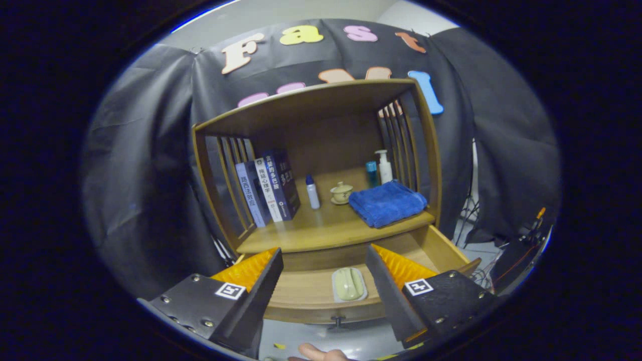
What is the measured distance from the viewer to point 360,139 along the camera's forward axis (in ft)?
2.069

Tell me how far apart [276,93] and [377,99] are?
1.446 feet

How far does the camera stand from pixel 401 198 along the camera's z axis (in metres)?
0.405

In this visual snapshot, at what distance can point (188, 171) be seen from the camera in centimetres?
55.0

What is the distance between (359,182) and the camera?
2.221ft

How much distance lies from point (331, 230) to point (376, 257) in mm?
314

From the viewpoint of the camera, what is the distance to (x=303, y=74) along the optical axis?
556 millimetres

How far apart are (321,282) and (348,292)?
9.7 centimetres

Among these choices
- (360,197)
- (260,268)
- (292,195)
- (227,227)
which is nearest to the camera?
(260,268)

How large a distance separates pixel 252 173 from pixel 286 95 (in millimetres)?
317

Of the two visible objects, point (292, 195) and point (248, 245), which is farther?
point (292, 195)

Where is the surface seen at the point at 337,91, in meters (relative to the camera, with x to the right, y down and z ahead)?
(0.029, -0.249, 0.310)

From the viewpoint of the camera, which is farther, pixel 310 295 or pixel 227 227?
pixel 227 227

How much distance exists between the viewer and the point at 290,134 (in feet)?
2.049

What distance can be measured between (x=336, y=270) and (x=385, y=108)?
0.627m

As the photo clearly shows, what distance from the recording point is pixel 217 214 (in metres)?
0.325

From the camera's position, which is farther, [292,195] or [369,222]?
[292,195]

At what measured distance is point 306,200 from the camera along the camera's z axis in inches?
27.36

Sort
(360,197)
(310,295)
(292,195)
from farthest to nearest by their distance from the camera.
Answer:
(292,195)
(360,197)
(310,295)

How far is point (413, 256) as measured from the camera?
363 mm

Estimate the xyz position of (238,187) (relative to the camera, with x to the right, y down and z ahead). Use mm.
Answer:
(-273, 1, 474)

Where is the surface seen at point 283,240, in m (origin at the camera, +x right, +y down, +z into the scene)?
(-0.109, 0.160, 0.404)

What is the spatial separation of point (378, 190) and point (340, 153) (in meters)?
0.244
